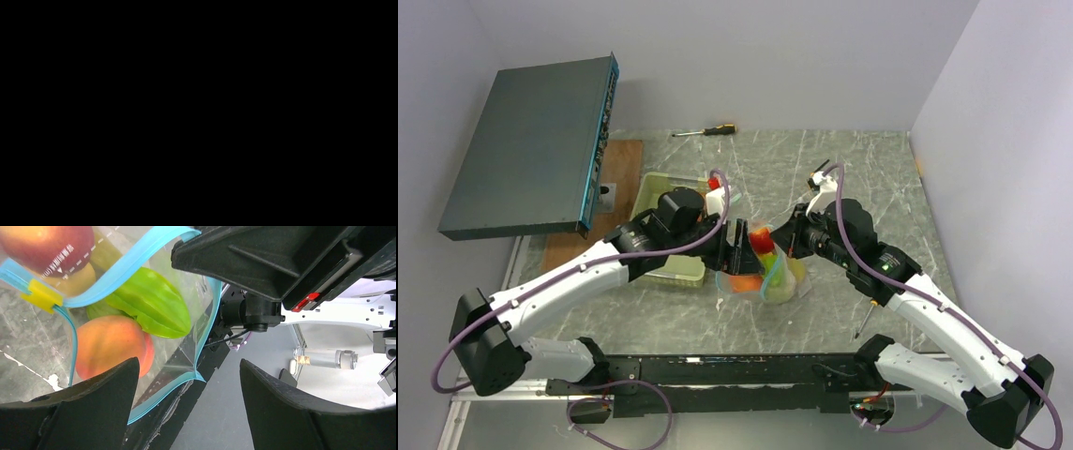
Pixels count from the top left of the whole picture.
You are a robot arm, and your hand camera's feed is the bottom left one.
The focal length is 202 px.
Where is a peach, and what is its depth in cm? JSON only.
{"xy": [110, 345], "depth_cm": 17.6}
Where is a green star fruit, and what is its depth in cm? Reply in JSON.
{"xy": [154, 303], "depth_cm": 19.2}
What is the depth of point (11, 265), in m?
0.09
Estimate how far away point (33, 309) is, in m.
0.26
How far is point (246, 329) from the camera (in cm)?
44.5
